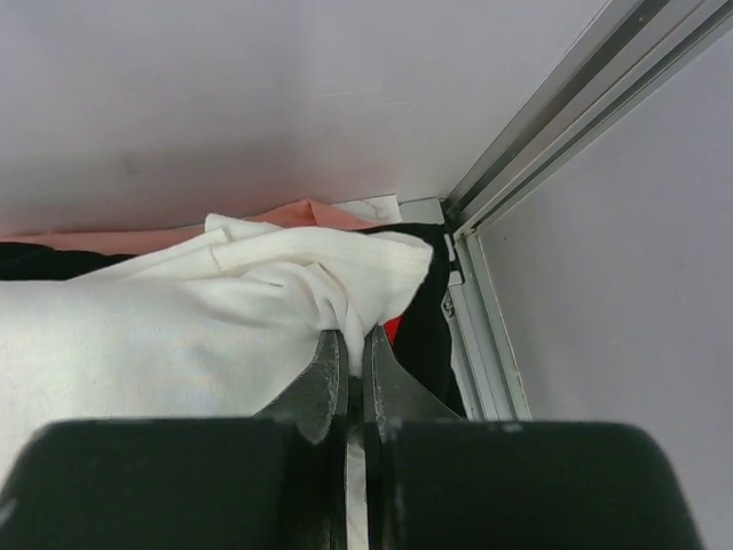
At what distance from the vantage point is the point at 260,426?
0.03 m

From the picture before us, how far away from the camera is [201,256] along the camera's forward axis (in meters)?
0.15

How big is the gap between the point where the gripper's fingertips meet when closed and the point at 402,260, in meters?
0.03

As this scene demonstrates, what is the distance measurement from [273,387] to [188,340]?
0.105ft

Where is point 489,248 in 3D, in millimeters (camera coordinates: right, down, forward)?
(96, -21, 342)

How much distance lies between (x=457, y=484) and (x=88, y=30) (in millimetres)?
167

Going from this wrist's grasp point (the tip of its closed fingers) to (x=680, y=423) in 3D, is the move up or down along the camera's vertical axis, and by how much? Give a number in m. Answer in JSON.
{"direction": "down", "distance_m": 0.048}

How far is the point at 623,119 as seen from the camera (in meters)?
0.21

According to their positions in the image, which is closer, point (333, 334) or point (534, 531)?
point (534, 531)

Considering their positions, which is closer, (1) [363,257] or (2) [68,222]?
(1) [363,257]

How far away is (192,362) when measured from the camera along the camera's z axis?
0.15 meters

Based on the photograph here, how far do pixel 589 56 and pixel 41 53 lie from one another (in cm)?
21.5

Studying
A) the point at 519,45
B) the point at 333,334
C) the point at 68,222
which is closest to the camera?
the point at 333,334

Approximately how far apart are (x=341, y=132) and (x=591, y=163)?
13.0 cm

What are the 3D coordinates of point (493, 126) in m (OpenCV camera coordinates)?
(0.075, -0.088, 0.262)

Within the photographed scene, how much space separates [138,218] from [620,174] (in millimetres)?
264

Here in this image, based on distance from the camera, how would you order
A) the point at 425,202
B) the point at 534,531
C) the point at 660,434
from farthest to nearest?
the point at 425,202 → the point at 660,434 → the point at 534,531

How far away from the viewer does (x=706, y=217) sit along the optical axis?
180 millimetres

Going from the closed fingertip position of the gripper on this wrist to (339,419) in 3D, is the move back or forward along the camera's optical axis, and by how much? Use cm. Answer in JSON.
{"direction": "back", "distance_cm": 7.5}

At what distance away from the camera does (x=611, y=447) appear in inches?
1.28

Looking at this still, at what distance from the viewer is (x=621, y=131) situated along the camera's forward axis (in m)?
0.21

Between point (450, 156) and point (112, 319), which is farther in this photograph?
point (450, 156)

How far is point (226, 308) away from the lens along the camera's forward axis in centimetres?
15.0

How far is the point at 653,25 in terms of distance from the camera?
0.17 meters

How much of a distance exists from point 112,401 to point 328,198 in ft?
0.64

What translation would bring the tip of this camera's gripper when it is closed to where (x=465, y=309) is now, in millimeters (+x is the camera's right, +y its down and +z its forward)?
(79, 5, 192)

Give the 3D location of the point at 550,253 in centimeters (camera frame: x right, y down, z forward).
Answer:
(11.6, -1.4, 27.8)
